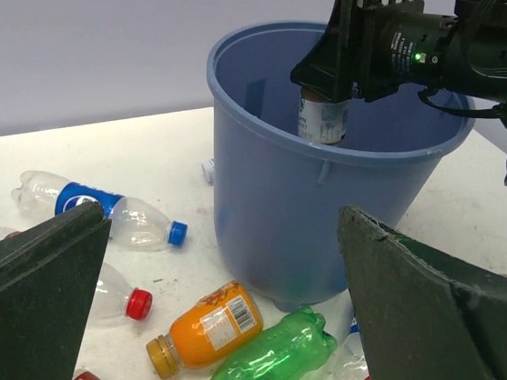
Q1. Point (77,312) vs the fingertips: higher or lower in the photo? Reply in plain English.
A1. In the photo, point (77,312) appears lower than the fingertips.

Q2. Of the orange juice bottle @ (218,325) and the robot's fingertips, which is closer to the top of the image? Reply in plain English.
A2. The robot's fingertips are nearer the top of the image than the orange juice bottle @ (218,325).

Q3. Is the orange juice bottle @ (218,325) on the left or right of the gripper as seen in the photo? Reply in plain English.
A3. Relative to my fingers, the orange juice bottle @ (218,325) is on my left.

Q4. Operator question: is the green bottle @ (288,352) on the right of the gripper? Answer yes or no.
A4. yes

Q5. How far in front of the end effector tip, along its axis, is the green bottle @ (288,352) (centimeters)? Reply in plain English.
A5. Measured along the approach axis, the fingertips are short of the green bottle @ (288,352) by 2.3 centimeters.

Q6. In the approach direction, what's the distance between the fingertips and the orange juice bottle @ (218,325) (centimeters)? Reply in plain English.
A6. Only counting the approach direction, the orange juice bottle @ (218,325) is forward of the fingertip plane by 4.5 centimeters.

